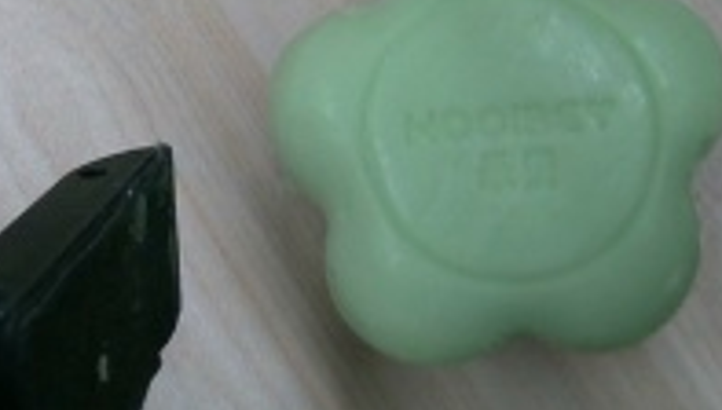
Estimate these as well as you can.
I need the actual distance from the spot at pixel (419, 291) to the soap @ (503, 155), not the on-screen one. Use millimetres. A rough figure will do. Roughly 20 mm.
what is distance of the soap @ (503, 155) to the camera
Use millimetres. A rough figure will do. Roughly 102 mm.
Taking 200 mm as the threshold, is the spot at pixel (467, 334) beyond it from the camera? No.
